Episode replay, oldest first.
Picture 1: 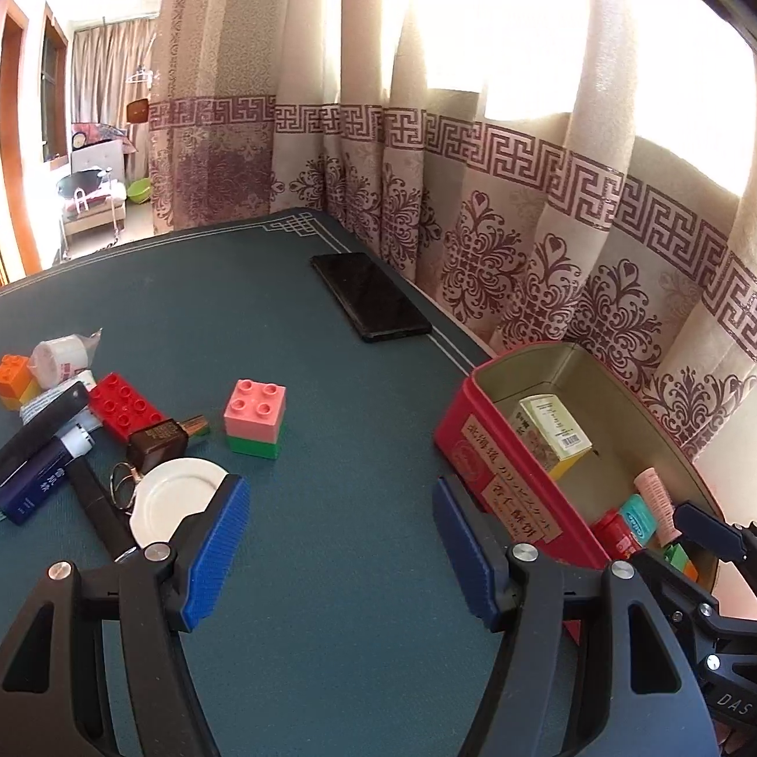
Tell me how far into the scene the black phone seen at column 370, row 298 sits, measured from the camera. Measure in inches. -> 14.4 inches
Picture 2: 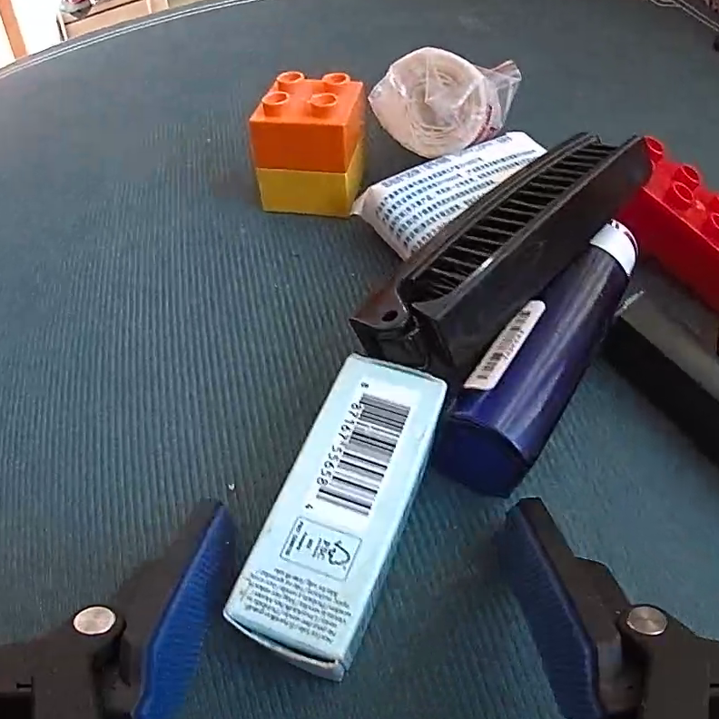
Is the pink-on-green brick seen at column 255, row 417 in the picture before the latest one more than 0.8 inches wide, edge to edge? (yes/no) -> yes
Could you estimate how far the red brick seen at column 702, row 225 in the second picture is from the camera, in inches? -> 6.0 inches
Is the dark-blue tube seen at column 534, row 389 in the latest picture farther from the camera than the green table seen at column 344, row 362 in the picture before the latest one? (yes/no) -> no
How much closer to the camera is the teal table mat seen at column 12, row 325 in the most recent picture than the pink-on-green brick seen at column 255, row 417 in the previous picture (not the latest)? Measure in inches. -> 1.6 inches
